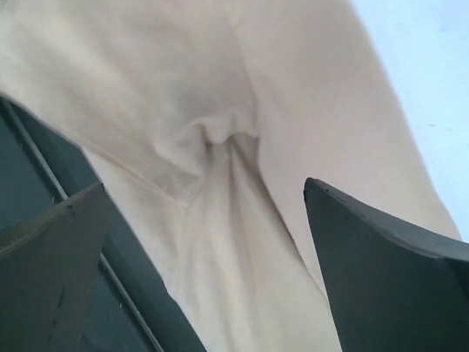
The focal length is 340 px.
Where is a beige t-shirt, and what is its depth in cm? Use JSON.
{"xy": [207, 66], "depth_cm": 25.5}
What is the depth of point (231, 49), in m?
0.255
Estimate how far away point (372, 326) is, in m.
0.090
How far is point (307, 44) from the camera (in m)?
0.263
